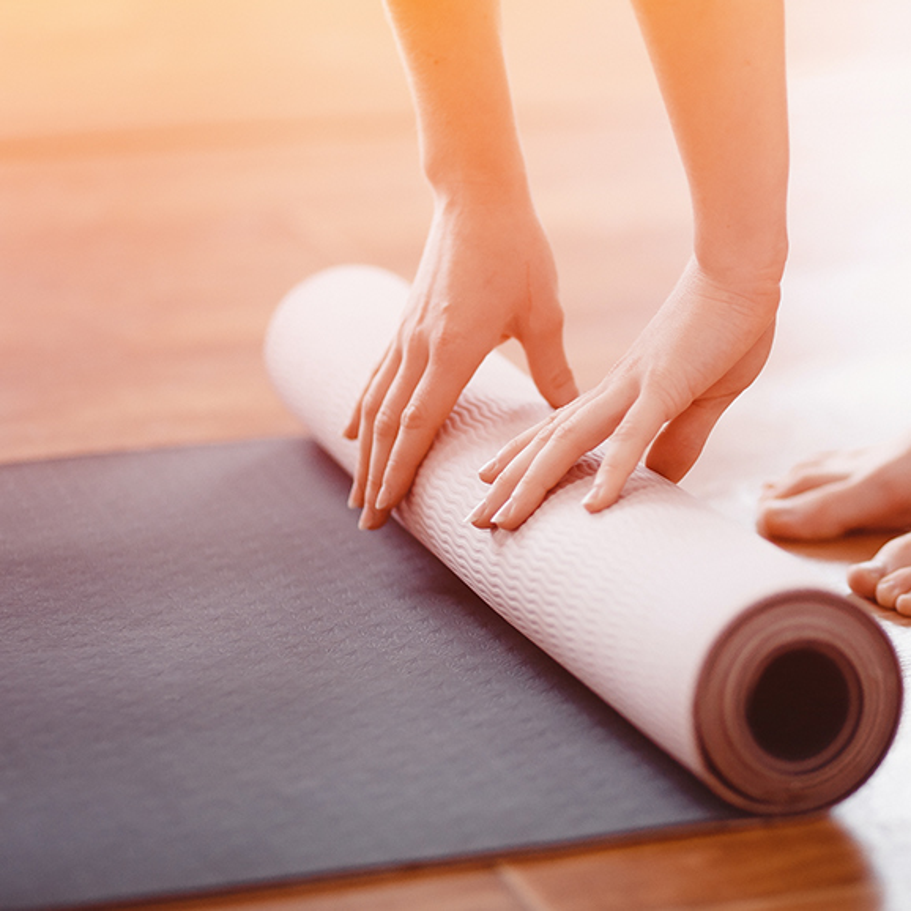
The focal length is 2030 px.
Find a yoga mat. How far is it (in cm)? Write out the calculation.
Position in the image: (621, 579)
Opposite edges: (276, 314), (872, 768)
Size in the image = sqrt((872 - 276)^2 + (768 - 314)^2) = 749 px
Real size ≈ 38.0 cm
Depth = focal length * real size / size in the image = 2030 * 38.0 / 749 = 103.0 cm
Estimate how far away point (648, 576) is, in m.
1.034
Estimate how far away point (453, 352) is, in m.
1.218
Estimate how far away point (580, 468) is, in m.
1.150
